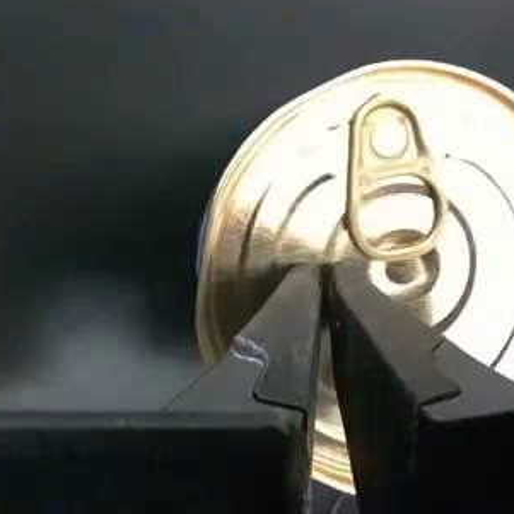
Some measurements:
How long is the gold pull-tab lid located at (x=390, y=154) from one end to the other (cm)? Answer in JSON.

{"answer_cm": 3.1}

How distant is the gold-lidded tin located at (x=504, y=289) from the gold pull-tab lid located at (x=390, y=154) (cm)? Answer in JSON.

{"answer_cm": 3.5}

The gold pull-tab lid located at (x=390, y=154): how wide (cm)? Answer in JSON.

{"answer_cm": 1.7}

